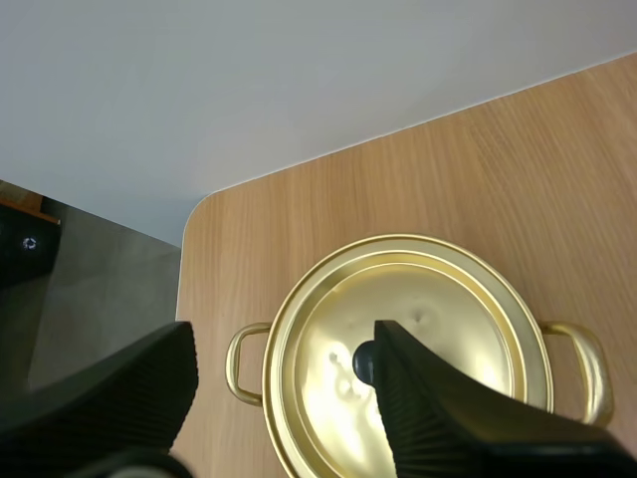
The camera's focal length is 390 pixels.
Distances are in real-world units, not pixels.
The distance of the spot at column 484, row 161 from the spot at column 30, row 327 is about 2.06 m.
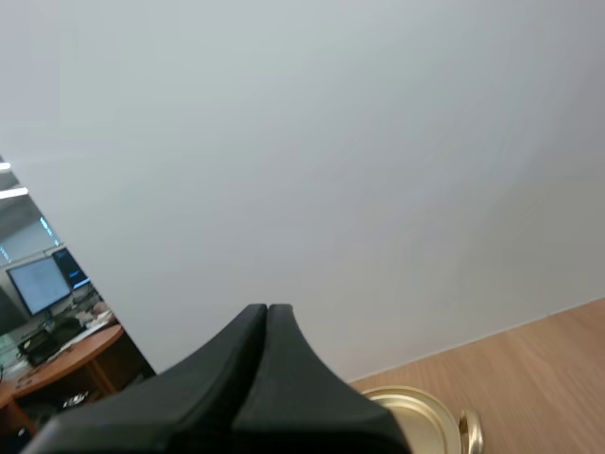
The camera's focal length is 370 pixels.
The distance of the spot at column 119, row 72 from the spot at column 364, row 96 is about 0.32 m.
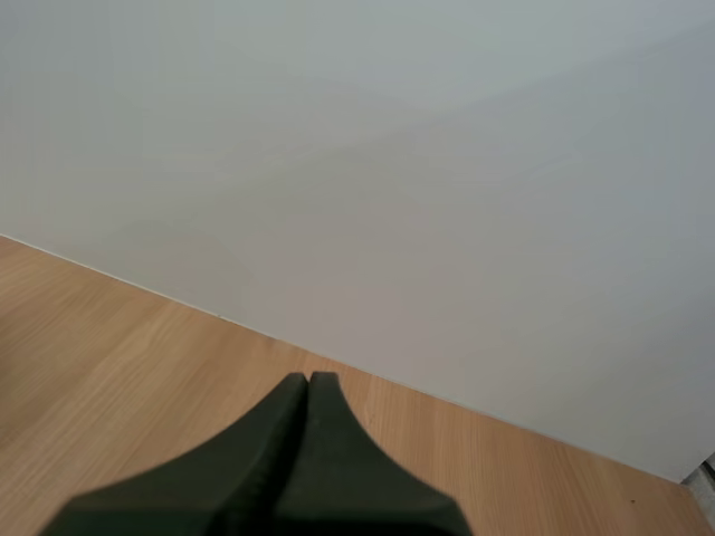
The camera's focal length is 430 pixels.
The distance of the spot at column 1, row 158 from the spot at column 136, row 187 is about 0.17 m.
